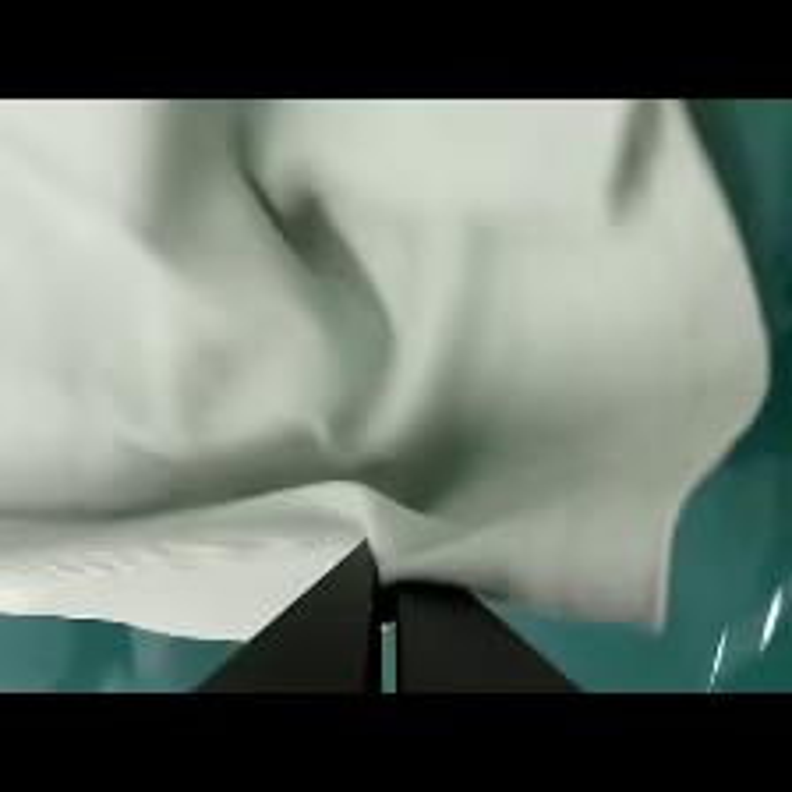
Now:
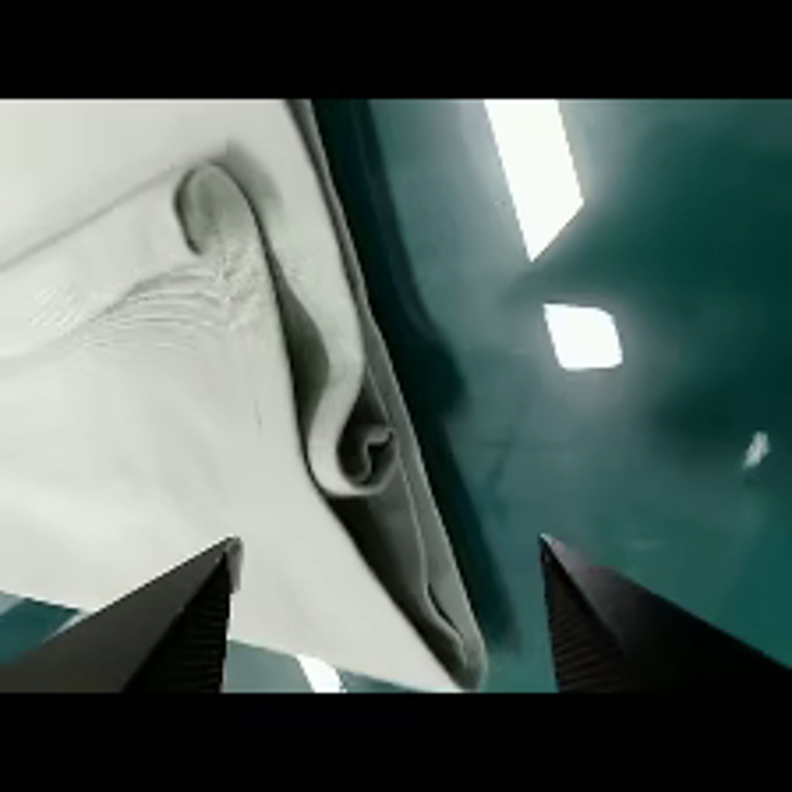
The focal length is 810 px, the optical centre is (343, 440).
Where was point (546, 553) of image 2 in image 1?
on the gripper
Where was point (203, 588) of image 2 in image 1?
on the gripper
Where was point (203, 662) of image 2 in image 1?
on the gripper
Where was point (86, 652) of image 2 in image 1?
on the gripper
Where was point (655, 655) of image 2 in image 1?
on the gripper
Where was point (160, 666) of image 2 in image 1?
on the gripper
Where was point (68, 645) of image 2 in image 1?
on the gripper
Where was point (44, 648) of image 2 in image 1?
on the gripper
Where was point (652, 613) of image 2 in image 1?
on the gripper
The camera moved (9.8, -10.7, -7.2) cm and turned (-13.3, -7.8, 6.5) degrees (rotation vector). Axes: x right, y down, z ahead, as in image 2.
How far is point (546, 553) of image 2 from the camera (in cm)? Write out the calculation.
Same point in image 1: it moves with the camera, so can't triangulate
Depth ~ 15.9 cm
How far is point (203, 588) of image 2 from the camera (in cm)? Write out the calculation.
Same point in image 1: it moves with the camera, so can't triangulate
Depth ~ 14.3 cm
